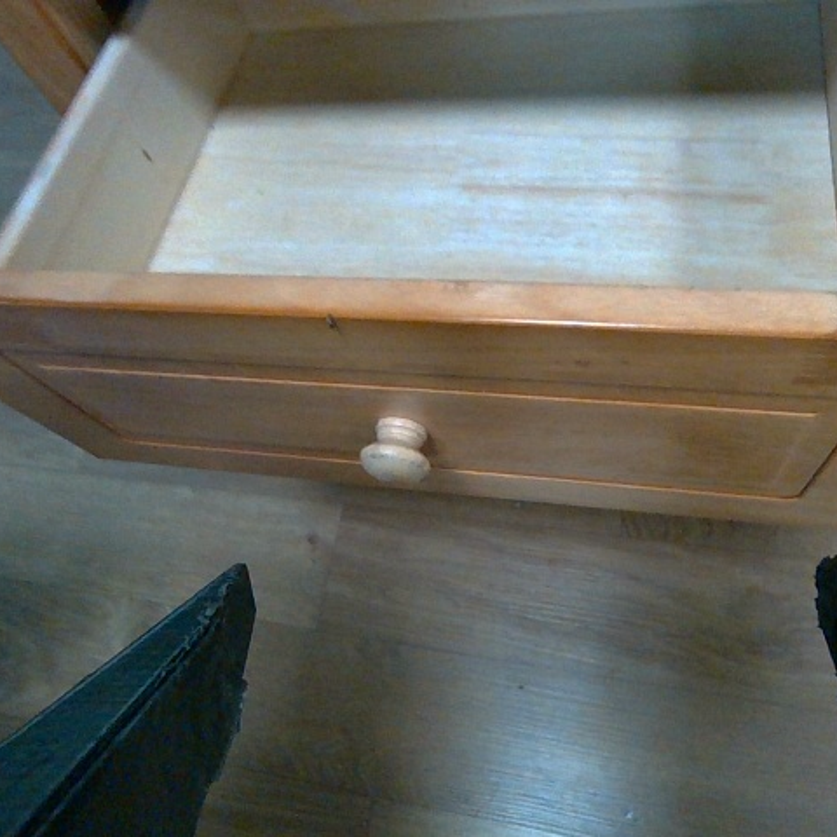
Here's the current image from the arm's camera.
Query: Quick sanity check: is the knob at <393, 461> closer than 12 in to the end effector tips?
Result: yep
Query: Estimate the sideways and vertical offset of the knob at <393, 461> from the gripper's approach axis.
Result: It's 1.3 in left and 2.3 in down in the gripper's frame.
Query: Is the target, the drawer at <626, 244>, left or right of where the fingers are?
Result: Confirmed: right.
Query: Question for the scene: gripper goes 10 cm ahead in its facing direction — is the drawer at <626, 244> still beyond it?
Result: yep
